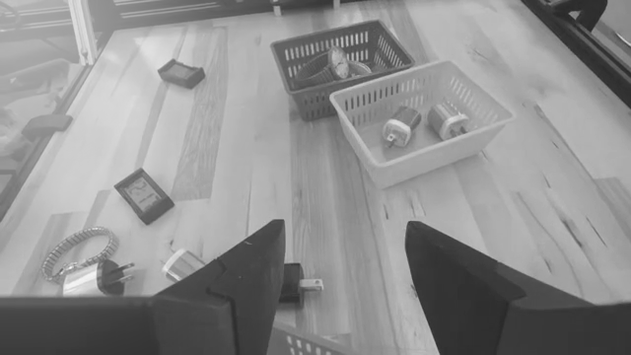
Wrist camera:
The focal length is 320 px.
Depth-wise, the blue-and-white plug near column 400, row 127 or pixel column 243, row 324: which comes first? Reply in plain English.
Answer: Out of the blue-and-white plug near column 400, row 127 and pixel column 243, row 324, closest to the camera is pixel column 243, row 324.
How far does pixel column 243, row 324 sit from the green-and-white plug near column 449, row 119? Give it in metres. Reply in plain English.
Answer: Between the green-and-white plug near column 449, row 119 and pixel column 243, row 324, the distance is 0.332 meters.
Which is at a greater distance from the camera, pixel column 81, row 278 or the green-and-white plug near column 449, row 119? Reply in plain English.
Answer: Seen from the camera, of pixel column 81, row 278 and the green-and-white plug near column 449, row 119 the further one is the green-and-white plug near column 449, row 119.
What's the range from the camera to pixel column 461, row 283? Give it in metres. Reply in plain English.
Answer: Pixel column 461, row 283 lies at roughly 0.072 meters from the camera.
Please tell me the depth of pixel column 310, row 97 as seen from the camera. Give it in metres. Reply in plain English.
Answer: From the lens, pixel column 310, row 97 is about 0.365 meters away.
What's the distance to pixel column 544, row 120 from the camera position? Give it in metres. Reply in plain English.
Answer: The distance between the lens and pixel column 544, row 120 is 0.372 meters.
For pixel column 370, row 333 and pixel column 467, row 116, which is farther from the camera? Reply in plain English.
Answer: For pixel column 370, row 333 versus pixel column 467, row 116, the deeper object is pixel column 467, row 116.
